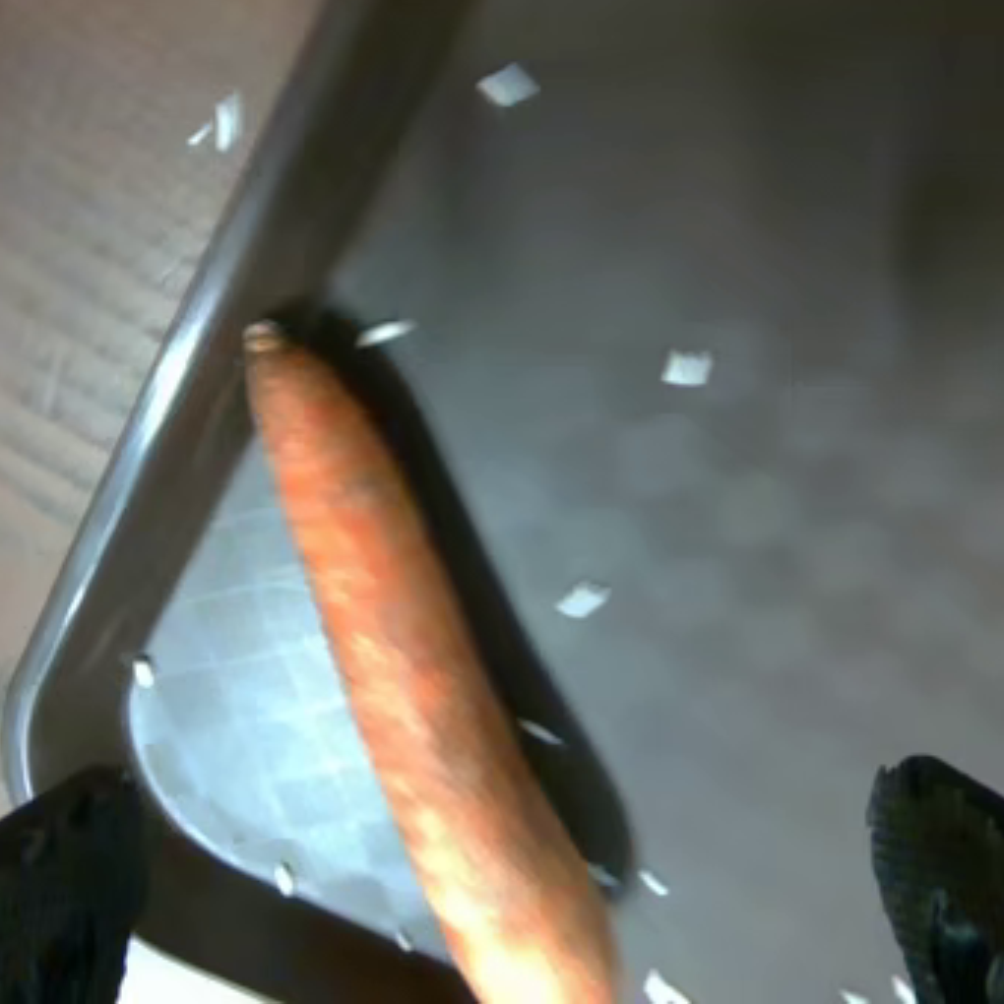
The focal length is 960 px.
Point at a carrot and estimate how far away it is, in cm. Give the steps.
Pixel: (515, 902)
Endpoints: (351, 702), (474, 645)
Size in the image = √((474 - 351)² + (702 - 645)²) = 136 px
Real size ≈ 2.0 cm
Depth = focal length · real size / size in the image = 960 · 2.0 / 136 = 14.1 cm
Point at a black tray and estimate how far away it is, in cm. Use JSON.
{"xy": [922, 175], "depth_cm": 13.2}
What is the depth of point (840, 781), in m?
0.169
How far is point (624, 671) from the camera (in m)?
0.162
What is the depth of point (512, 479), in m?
0.149
